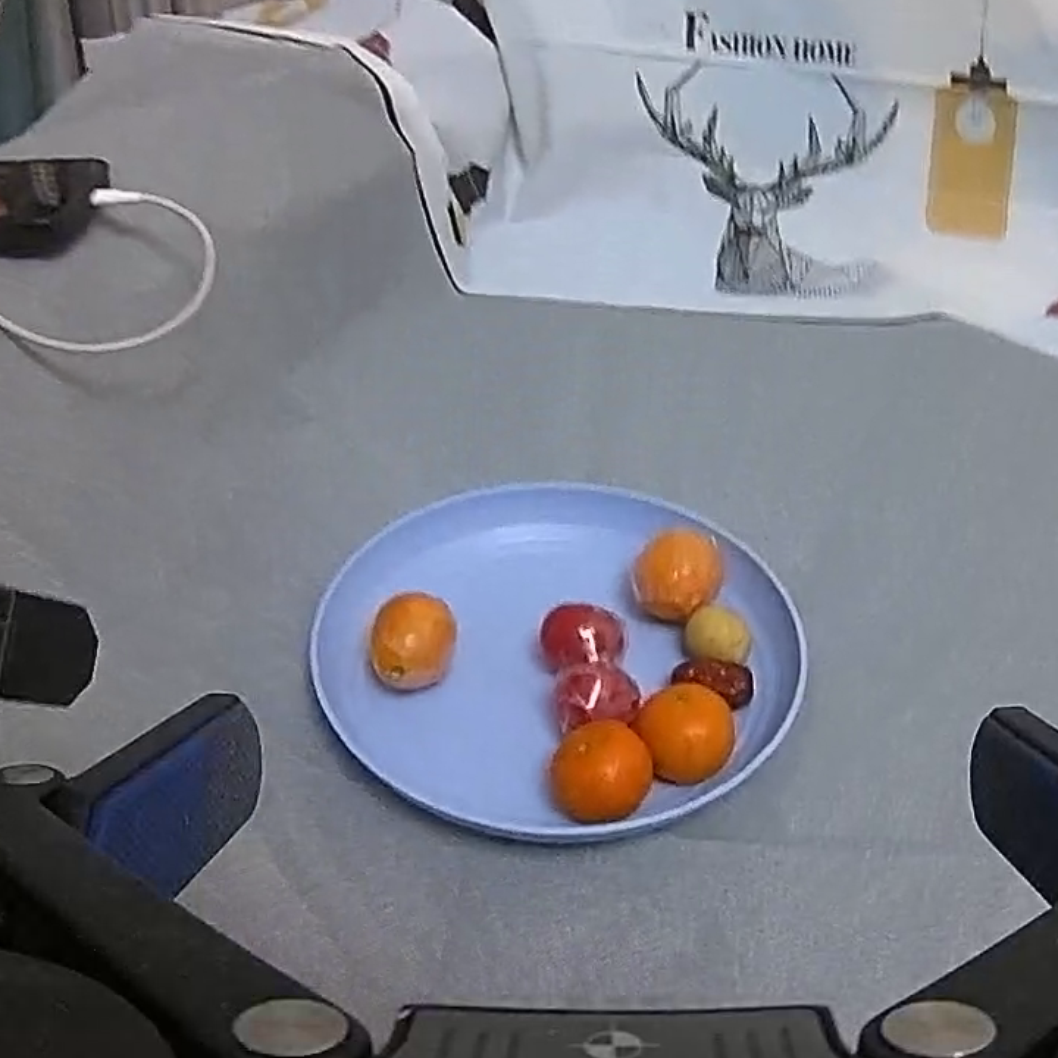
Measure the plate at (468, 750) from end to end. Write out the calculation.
Actual span ≈ 19.4 cm
Opposite edges: (310, 664), (805, 664)
Span in the image = 805 − 310 = 495 px
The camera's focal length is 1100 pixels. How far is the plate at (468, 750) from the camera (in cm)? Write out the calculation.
Depth = focal length × actual span ÷ span in the image = 1100 × 19.4 ÷ 495 = 43.1 cm
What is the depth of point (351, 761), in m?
0.391
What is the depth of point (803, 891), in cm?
35.6
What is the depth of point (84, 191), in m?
0.431
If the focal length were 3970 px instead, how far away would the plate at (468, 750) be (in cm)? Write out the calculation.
Depth = focal length × actual span ÷ span in the image = 3970 × 19.4 ÷ 495 = 155.6 cm
